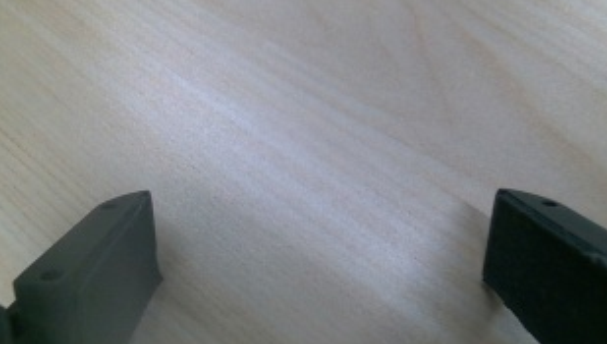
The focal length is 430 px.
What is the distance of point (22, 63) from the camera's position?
0.12 meters

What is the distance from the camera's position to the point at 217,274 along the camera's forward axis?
0.10 metres

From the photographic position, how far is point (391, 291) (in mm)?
102

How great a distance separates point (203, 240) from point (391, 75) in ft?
0.22

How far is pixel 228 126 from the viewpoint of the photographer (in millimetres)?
112

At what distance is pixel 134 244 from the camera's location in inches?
3.02

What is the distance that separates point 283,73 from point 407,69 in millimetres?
34

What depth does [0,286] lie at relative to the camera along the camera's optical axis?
0.324ft

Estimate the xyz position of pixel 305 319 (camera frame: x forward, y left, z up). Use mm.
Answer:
(100, 0, -35)

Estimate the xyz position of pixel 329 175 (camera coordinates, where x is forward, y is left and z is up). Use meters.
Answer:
(0.109, -0.006, -0.001)

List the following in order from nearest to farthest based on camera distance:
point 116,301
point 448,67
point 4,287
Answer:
point 116,301 → point 4,287 → point 448,67

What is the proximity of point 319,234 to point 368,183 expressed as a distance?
18 millimetres

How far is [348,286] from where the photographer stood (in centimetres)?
10.2

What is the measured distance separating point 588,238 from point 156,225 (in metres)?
0.09

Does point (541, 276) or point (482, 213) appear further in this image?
point (482, 213)

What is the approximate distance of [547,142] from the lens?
11.4cm

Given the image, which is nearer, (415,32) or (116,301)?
(116,301)

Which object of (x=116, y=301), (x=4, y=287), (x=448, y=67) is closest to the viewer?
(x=116, y=301)

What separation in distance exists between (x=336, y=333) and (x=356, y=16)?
8.5 cm

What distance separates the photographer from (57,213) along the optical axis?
4.11 inches

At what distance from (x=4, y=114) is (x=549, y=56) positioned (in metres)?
0.15

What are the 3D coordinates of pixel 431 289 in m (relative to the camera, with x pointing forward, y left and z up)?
(0.102, -0.030, -0.028)
